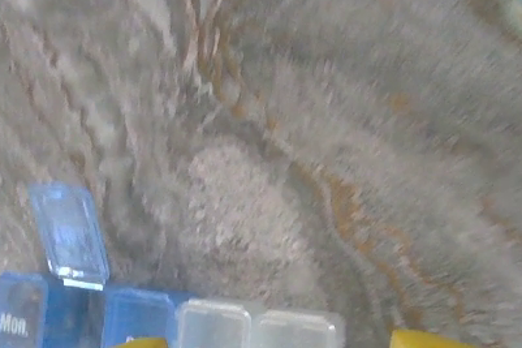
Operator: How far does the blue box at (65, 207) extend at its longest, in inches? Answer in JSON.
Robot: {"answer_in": 1.6}
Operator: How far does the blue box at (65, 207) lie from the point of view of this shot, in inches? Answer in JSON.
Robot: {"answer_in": 7.5}
